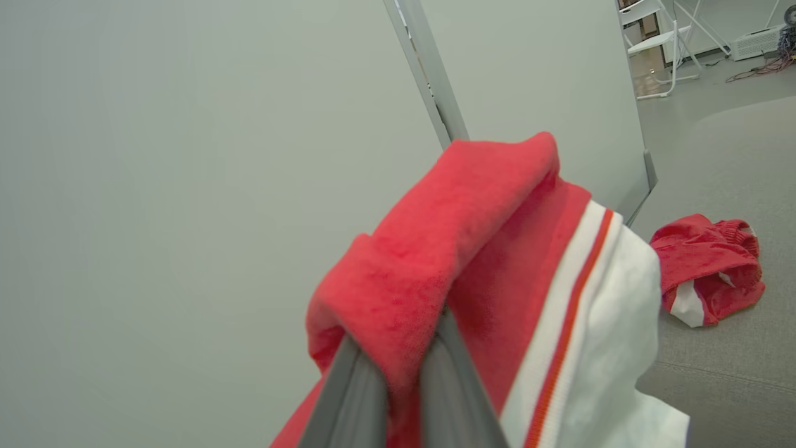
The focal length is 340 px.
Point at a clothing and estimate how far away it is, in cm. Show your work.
Pixel: (712, 284)
Edges: (699, 215), (719, 319)
Span in the image = √((719 − 699)² + (319 − 215)²) = 106 px
True span ≈ 14.6 cm
Distance = focal length × true span / span in the image = 340 × 14.6 / 106 = 46.8 cm
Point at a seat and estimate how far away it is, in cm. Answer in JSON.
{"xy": [671, 34], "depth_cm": 265.0}
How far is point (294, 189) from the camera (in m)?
0.50
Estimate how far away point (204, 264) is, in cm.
43.3
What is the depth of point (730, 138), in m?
0.83
